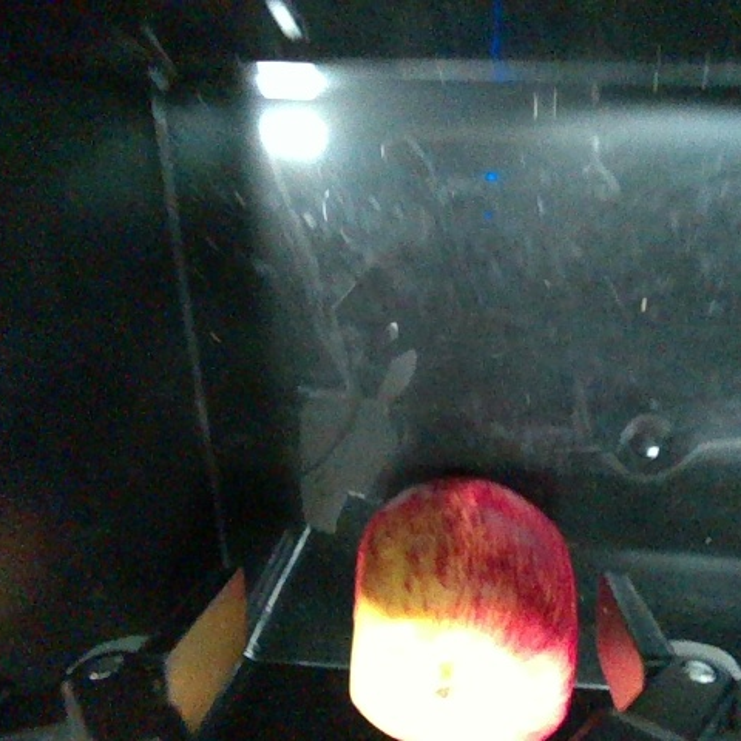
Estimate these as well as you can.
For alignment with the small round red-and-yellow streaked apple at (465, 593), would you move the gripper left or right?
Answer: right
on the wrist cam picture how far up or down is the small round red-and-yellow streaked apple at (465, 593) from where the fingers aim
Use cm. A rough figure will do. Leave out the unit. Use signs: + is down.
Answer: -1
